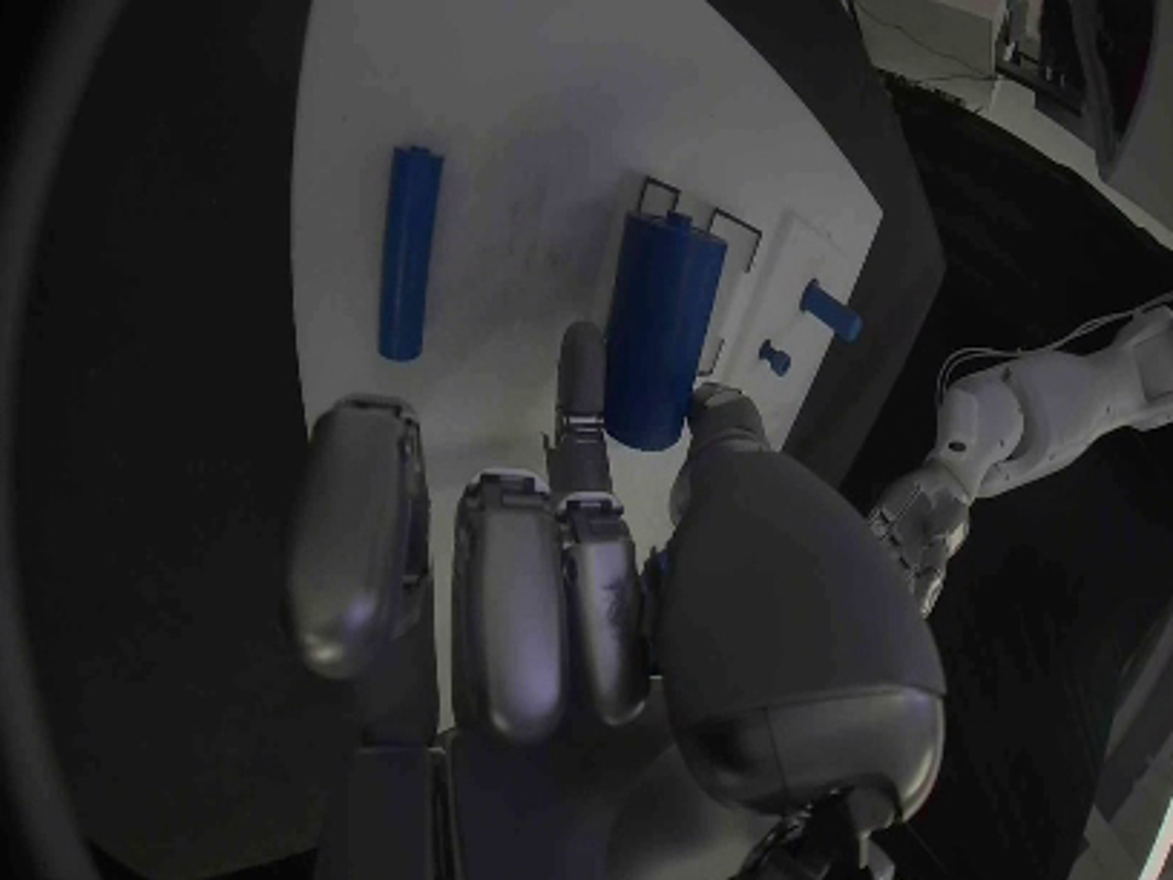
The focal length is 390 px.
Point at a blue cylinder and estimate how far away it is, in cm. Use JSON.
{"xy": [415, 179], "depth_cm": 8.5}
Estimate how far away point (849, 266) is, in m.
0.293
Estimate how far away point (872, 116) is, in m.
0.218
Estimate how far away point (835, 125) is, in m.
0.199
